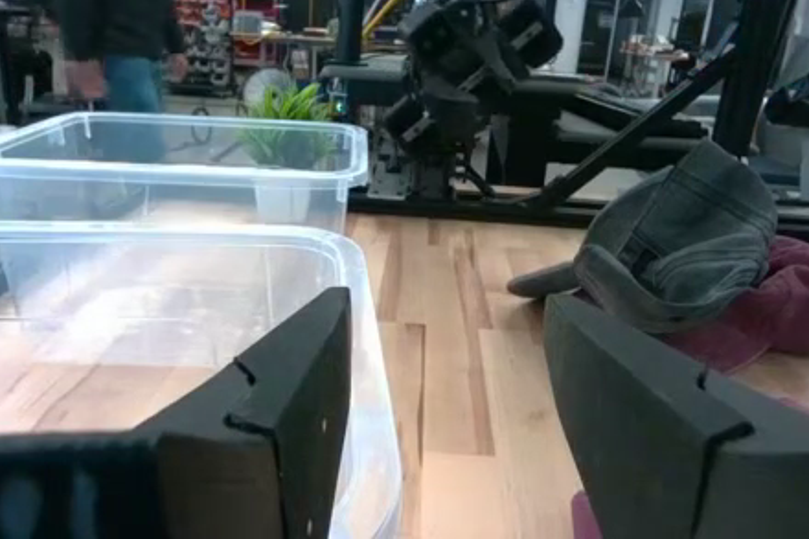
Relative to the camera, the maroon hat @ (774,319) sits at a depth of 0.445 meters.
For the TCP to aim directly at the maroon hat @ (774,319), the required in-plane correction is 0.270 meters right and 0.171 meters down.
